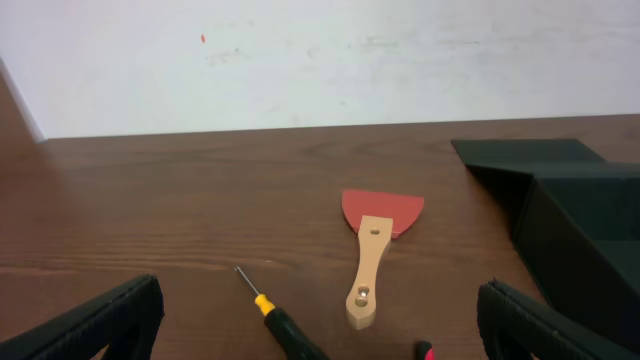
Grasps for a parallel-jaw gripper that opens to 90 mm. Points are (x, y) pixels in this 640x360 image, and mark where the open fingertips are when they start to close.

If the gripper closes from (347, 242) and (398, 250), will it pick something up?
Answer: Yes

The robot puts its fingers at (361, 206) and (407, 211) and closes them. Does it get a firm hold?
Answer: No

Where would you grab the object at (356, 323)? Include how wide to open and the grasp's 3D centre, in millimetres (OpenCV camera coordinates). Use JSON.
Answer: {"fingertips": [[346, 246], [399, 255]], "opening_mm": 55, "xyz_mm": [51, 71, 331]}

